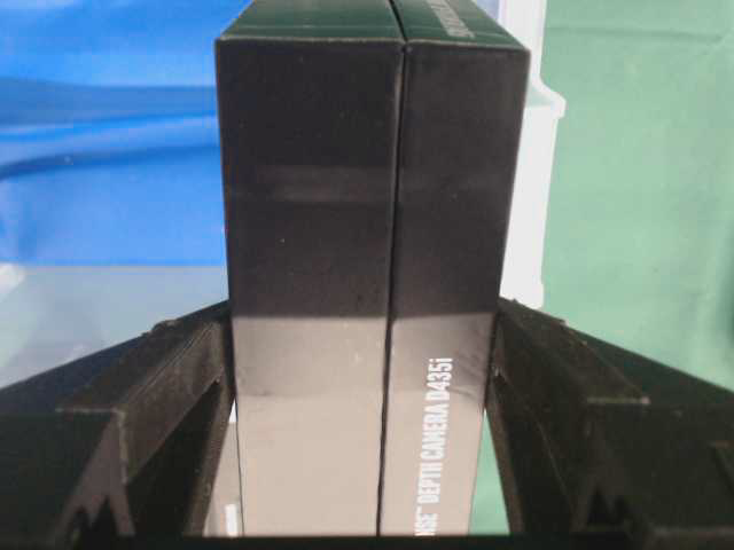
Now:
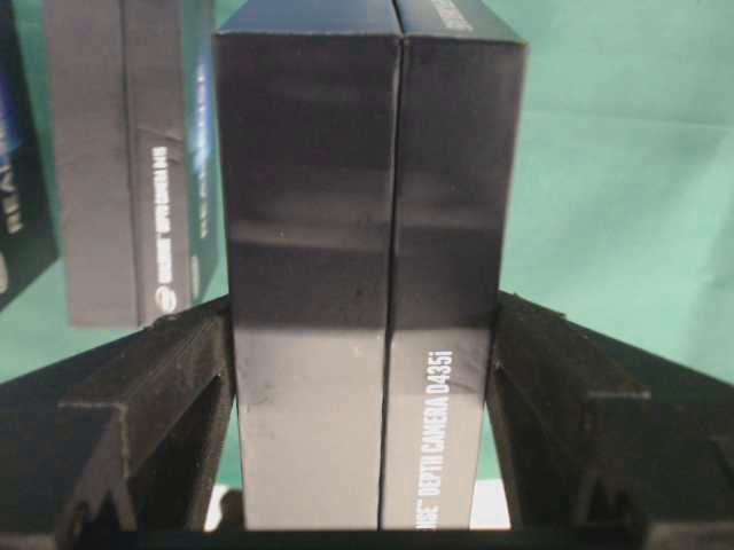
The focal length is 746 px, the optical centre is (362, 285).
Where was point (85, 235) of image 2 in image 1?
out of view
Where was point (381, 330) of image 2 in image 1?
moved
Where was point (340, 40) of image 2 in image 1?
moved
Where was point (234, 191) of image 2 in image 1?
moved
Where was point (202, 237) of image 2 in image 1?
hidden
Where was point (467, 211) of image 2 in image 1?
moved
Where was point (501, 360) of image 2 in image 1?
on the gripper
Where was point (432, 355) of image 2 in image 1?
moved
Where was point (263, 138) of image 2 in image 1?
moved
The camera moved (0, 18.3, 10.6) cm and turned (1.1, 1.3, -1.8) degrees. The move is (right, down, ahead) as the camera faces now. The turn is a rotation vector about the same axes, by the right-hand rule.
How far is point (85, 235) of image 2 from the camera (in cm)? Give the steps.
Same point in image 1: out of view, so can't triangulate
Depth by eye ≈ 31.7 cm
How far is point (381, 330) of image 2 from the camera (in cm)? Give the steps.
Same point in image 1: it moved, so can't triangulate
Depth by eye ≈ 14.4 cm
